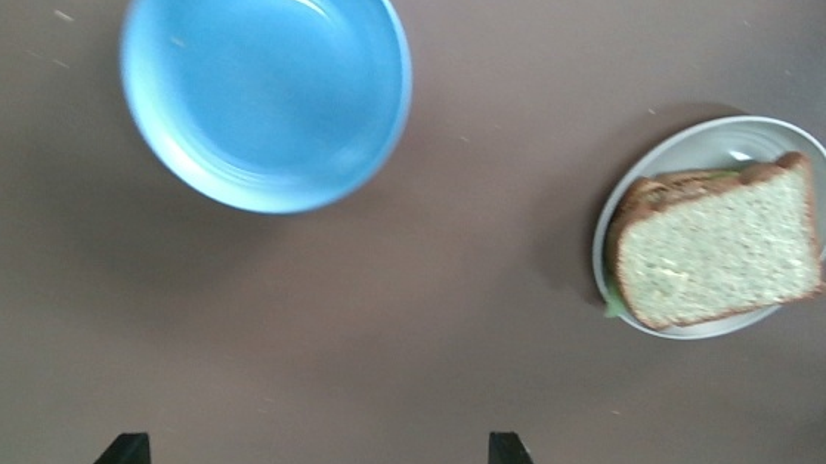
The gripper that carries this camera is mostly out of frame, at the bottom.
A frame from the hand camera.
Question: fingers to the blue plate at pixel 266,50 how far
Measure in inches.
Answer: About 12.3 inches

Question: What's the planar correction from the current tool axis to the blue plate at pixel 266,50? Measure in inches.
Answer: Left by 2.2 inches / up by 6.6 inches

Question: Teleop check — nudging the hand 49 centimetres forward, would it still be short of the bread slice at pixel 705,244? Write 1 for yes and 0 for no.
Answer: 0

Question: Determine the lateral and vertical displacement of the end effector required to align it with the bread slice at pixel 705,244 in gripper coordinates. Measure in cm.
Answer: Right by 26.7 centimetres / up by 2.7 centimetres

